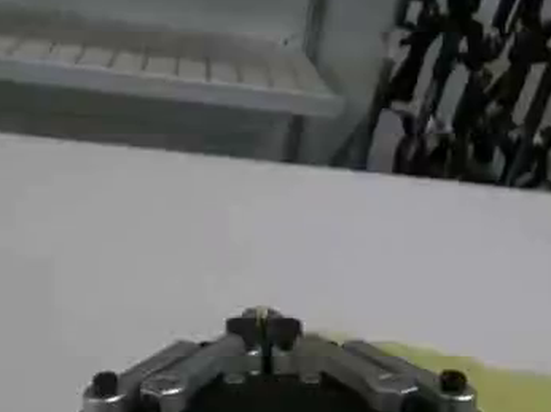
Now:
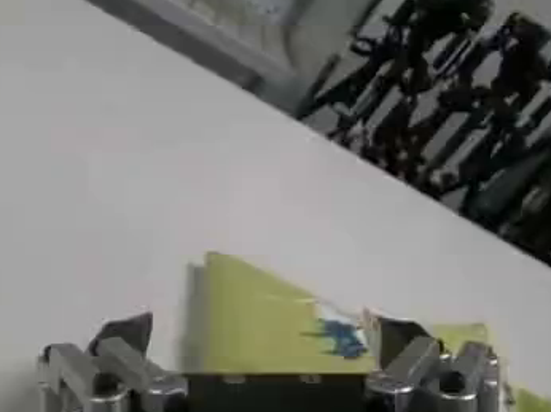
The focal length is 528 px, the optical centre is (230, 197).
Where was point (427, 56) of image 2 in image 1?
[479, 16]
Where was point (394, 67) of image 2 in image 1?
[445, 43]
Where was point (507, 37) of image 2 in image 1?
out of view
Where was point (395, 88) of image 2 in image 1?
[458, 65]
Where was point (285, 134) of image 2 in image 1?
[389, 204]
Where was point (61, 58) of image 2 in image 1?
[91, 248]
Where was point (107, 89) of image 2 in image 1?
[161, 267]
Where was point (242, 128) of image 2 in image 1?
[338, 226]
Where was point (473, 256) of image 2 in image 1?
out of view
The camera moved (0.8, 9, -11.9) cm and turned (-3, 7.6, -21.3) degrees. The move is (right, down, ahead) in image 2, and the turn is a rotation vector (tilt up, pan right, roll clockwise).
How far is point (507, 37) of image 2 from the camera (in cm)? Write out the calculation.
In image 1: out of view, so can't triangulate
Depth ≈ 118.2 cm
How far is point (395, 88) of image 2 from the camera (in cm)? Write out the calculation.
In image 1: (458, 65)
Lens distortion: small
With the camera's turn undone = (458, 65) rotated by (3, -7.6, 21.3) degrees = (417, 120)
Shift in y = 120 − 88 = 32 px
Pixels from centre = 120 − 197 = -77 px
Depth = (focal length × move down − pixels from centre × move ahead) ÷ shift = (528 × 9 − (-77) × (-11.9)) ÷ 32 = (4752 − 916.3) ÷ 32 = 3835.7 ÷ 32 = 119.9 cm
